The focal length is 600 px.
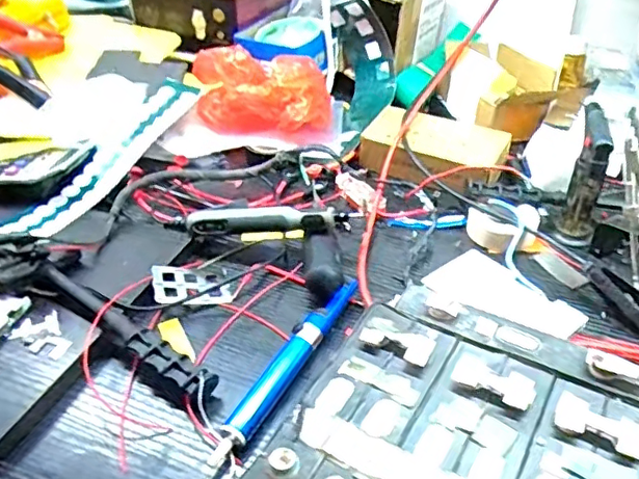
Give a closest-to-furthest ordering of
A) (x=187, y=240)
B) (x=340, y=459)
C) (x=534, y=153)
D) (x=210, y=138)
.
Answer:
(x=340, y=459) → (x=187, y=240) → (x=534, y=153) → (x=210, y=138)

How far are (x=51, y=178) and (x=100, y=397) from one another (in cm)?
27.6

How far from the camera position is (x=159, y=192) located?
617mm

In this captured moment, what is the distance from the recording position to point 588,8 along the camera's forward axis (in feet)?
2.45

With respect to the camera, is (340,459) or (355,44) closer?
(340,459)

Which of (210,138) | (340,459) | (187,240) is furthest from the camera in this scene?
(210,138)

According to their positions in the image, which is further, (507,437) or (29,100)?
(29,100)

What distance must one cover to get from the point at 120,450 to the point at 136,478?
0.03 metres

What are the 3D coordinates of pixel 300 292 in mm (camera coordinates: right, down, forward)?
(-16, 48, 540)

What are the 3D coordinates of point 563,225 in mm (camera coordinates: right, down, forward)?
(242, -13, 580)

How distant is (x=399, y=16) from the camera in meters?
0.72

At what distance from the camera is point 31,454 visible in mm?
405

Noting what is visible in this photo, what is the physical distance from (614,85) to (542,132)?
15.5cm

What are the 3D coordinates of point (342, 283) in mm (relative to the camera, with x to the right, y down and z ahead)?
(20, 37, 502)

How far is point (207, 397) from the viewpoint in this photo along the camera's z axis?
1.402 ft

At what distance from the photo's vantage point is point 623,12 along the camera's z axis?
0.74 meters

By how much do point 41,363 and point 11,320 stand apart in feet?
0.16

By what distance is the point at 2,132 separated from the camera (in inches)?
25.96

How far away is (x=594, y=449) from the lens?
0.940ft

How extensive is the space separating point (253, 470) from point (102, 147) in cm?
46.4

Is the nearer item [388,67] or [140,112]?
[140,112]

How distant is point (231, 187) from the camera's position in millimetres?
659

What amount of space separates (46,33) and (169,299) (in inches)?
19.50
